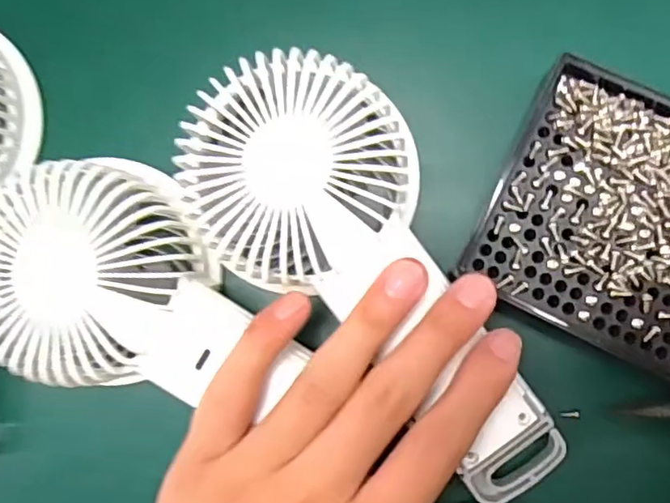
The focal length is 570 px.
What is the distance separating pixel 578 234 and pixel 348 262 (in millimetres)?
85

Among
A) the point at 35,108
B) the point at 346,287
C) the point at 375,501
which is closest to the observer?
the point at 375,501

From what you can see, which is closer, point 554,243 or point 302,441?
point 302,441

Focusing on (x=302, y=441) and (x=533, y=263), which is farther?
(x=533, y=263)

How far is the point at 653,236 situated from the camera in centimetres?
20.0

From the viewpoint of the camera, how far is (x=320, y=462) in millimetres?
177

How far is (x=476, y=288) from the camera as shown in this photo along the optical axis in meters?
0.189

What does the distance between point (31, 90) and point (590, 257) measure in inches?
9.38

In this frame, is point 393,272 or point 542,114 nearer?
point 393,272

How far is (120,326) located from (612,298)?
0.577ft

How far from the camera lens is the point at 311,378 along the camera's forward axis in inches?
7.30

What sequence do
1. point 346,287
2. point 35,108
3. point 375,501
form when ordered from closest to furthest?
1. point 375,501
2. point 346,287
3. point 35,108

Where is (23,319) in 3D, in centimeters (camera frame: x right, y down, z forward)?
(-10.7, 2.4, 20.2)

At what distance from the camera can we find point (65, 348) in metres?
0.202

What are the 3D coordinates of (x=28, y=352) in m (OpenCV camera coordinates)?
(-0.106, 0.035, 0.202)

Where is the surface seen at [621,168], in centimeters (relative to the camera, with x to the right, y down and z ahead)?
(10.4, -3.0, 20.2)

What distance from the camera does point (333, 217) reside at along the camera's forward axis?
19.3 cm

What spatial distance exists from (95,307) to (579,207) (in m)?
0.176

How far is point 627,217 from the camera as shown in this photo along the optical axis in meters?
0.201

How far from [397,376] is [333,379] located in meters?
0.021

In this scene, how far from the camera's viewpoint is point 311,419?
0.598ft

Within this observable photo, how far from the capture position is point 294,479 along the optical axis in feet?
0.580

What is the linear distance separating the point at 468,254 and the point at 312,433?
86mm
